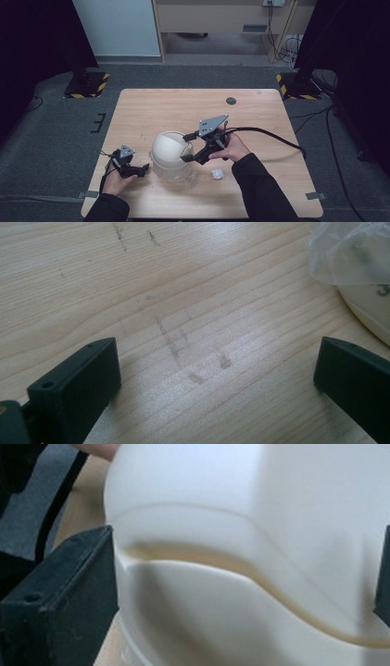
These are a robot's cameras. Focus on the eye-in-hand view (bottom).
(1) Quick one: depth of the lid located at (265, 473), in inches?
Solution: roughly 3.9 in
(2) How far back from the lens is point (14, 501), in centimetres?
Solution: roughly 140.6 cm
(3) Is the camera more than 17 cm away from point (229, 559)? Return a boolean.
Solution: false
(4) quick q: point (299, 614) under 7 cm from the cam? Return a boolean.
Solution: false
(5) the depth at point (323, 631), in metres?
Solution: roughly 0.107 m
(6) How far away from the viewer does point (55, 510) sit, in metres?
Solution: roughly 0.415 m
